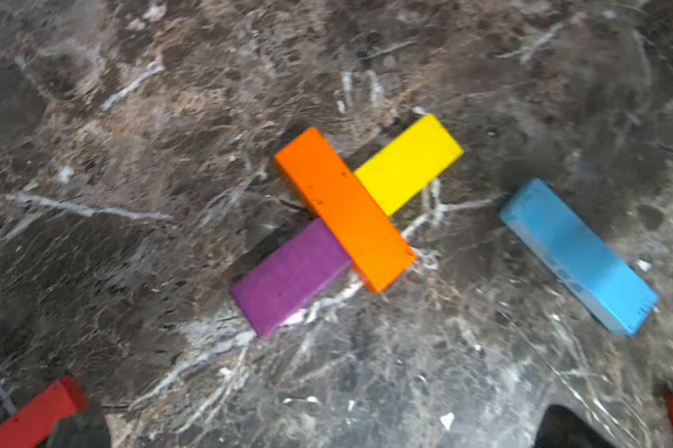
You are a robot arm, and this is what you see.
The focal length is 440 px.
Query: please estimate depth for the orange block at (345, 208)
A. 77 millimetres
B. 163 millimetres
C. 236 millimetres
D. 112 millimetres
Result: C.
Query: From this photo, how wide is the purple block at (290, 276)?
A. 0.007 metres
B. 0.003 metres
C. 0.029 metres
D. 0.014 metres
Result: C.
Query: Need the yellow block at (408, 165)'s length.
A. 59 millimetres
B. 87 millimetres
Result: A.
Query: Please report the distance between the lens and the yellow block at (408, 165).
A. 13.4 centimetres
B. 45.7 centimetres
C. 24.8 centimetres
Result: C.
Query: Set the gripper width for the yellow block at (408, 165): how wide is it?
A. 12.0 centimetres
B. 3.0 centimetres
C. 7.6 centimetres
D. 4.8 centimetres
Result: B.
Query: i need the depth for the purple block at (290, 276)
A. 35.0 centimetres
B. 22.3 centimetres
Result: B.
